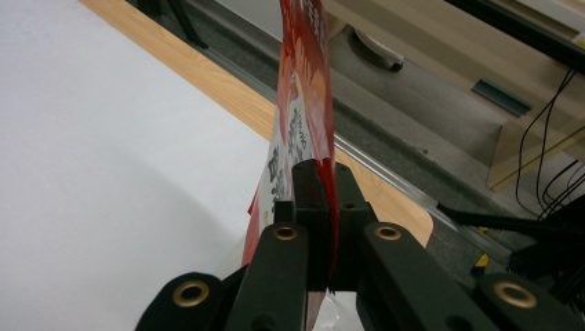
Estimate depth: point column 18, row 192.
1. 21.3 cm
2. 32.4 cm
2
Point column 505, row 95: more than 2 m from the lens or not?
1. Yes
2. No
2
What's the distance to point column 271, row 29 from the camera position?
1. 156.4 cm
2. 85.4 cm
1
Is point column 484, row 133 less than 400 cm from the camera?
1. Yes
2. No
1
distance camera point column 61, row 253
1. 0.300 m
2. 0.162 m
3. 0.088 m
1
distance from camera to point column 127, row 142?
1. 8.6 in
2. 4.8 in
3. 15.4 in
3
